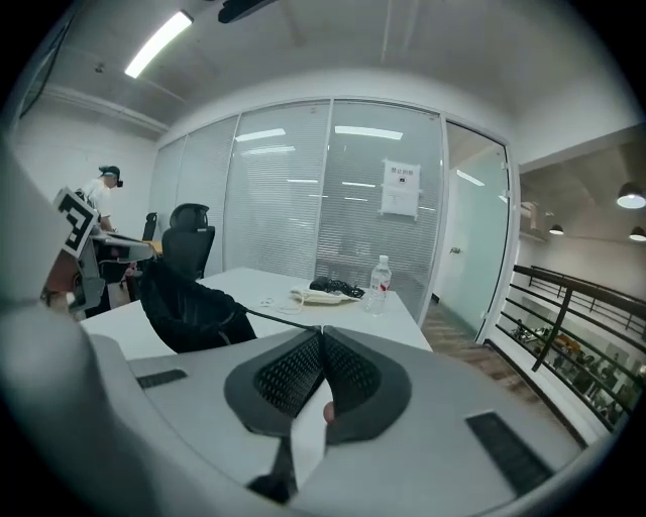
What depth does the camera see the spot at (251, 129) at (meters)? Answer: About 1.29 m.
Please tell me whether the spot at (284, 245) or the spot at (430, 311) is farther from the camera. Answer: The spot at (430, 311).
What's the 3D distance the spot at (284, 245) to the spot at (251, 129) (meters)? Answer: About 1.36 m.
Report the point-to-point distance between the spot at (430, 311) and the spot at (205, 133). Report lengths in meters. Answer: About 4.17 m.
